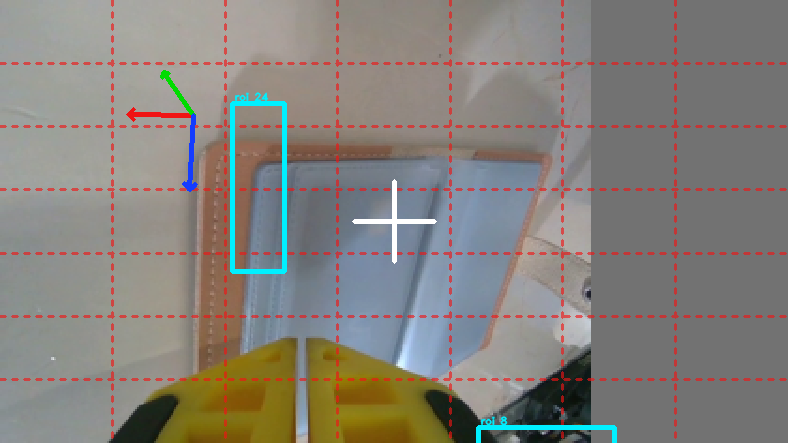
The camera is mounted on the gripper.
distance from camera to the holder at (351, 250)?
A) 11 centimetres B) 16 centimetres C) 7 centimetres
A
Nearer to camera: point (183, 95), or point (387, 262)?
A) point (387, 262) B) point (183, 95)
B
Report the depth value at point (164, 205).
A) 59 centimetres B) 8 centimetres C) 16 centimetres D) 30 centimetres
B
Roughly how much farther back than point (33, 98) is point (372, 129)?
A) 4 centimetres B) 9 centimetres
A
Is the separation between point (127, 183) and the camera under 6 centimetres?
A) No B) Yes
A
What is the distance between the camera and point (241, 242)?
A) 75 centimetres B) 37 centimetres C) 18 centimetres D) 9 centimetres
D
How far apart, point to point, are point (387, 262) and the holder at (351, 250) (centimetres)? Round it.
2 centimetres
